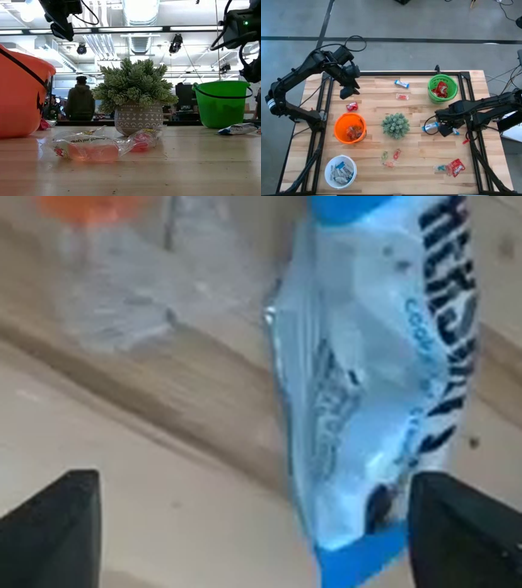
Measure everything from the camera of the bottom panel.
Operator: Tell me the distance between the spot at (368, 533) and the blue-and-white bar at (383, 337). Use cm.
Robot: Around 4 cm.
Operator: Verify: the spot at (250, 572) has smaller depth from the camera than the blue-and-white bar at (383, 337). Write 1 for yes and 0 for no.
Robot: 0
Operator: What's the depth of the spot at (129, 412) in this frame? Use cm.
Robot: Around 15 cm.
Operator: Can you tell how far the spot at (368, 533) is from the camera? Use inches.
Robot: Around 6 in.
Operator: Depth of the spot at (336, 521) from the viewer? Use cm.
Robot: Around 15 cm.
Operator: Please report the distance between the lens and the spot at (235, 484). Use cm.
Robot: Around 16 cm.
